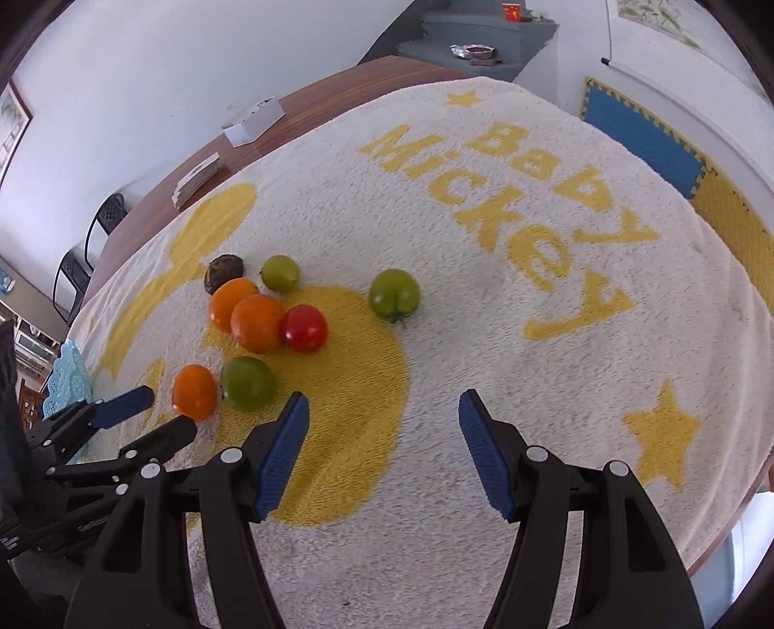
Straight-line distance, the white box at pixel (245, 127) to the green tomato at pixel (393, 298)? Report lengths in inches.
Around 19.1 inches, point to point.
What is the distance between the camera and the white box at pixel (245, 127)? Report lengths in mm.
It's about 410 millimeters away.
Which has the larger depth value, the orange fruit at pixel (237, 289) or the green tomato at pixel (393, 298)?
The orange fruit lies farther out.
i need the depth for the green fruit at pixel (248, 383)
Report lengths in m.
Looks like 0.157 meters.
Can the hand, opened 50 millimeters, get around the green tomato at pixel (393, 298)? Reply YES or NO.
YES
